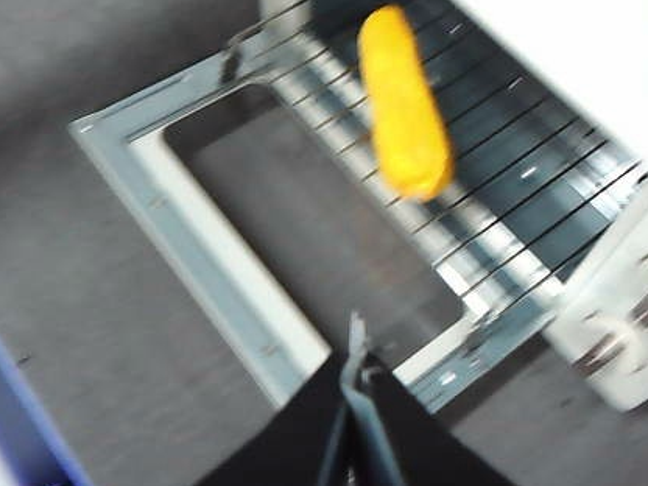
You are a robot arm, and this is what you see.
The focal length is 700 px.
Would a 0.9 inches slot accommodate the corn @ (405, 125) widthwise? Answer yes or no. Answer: no
